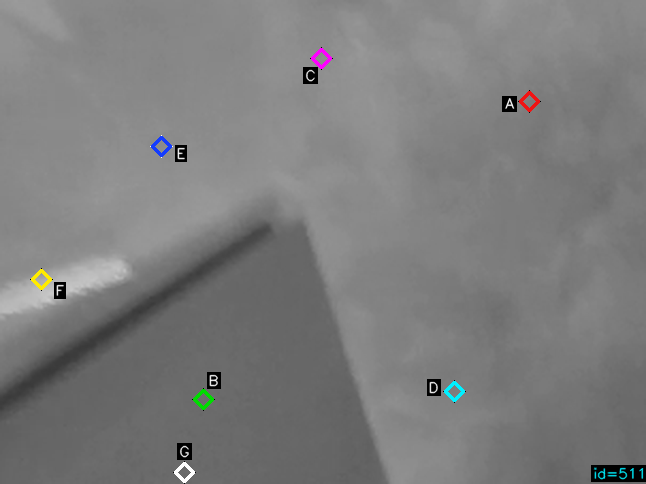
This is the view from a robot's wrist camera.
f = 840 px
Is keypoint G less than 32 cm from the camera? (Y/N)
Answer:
Y
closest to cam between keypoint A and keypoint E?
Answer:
keypoint E
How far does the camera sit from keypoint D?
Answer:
22.3 cm
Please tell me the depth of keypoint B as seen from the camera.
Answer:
16.5 cm
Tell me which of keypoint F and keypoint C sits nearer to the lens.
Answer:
keypoint F
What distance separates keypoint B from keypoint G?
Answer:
1.5 cm
